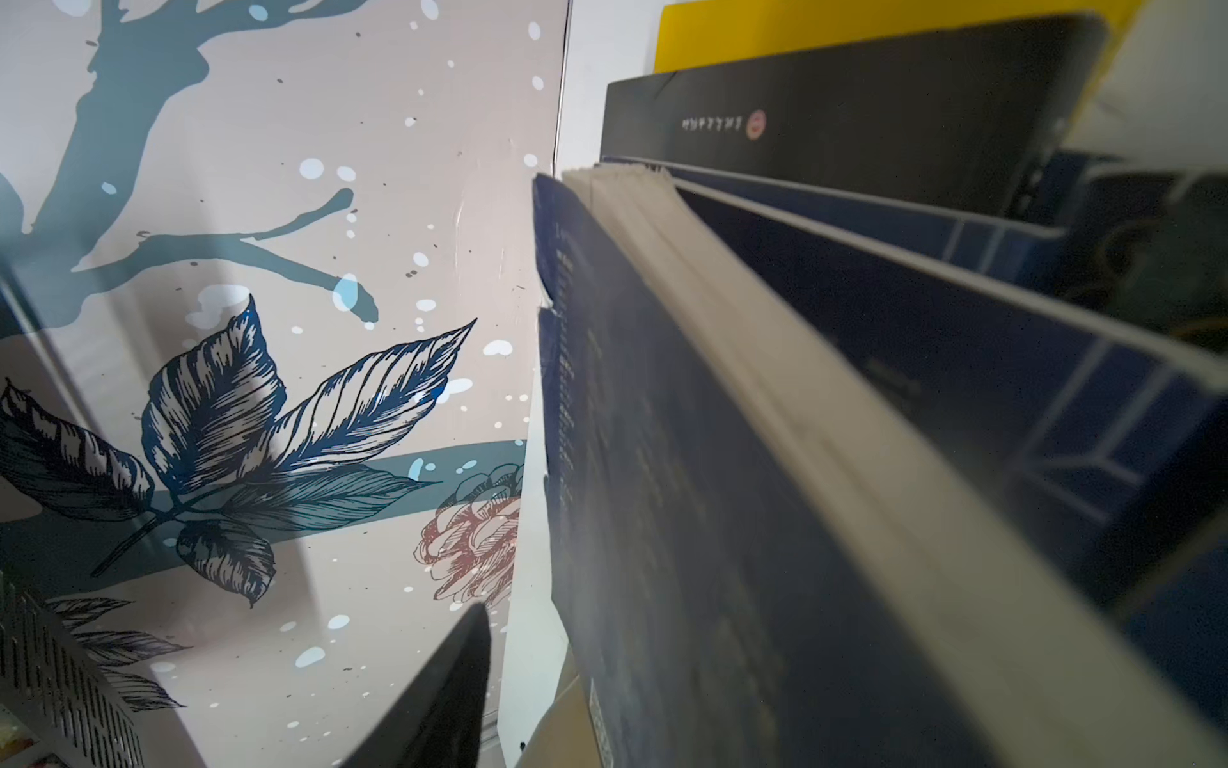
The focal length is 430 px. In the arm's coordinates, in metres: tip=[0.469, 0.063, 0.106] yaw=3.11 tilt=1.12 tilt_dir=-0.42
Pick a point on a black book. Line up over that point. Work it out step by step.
Black book: at (864, 112)
Going straight down, the gripper lands at: (777, 565)
Offset right in the image ~ 0.018 m
Offset up in the image ~ 0.103 m
Image right, in the arm's axes = (cos(yaw), sin(yaw)) = (cos(3.11), sin(3.11)) = (-1.000, 0.032)
Image up, in the arm's axes = (-sin(yaw), cos(yaw)) = (-0.032, -1.000)
Move = offset right * image right + offset up * image up = 0.018 * (-1.000, 0.032) + 0.103 * (-0.032, -1.000) = (-0.021, -0.102) m
New position = tip + move = (0.469, 0.063) + (-0.021, -0.102) = (0.448, -0.039) m
Length of the move = sqrt((-0.021)**2 + (-0.102)**2) = 0.104 m
Already lined up (within 0.02 m)? 0.104 >= 0.02, so no
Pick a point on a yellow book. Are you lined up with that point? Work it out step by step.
Yellow book: at (763, 27)
Going straight down, the gripper lands at: (777, 565)
Offset right in the image ~ -0.030 m
Offset up in the image ~ 0.148 m
Image right, in the arm's axes = (cos(yaw), sin(yaw)) = (cos(3.11), sin(3.11)) = (-1.000, 0.032)
Image up, in the arm's axes = (-sin(yaw), cos(yaw)) = (-0.032, -1.000)
Move = offset right * image right + offset up * image up = -0.030 * (-1.000, 0.032) + 0.148 * (-0.032, -1.000) = (0.025, -0.149) m
New position = tip + move = (0.469, 0.063) + (0.025, -0.149) = (0.494, -0.086) m
Length of the move = sqrt(0.025**2 + (-0.149)**2) = 0.151 m
Lined up (within 0.02 m)? 0.151 >= 0.02, so no
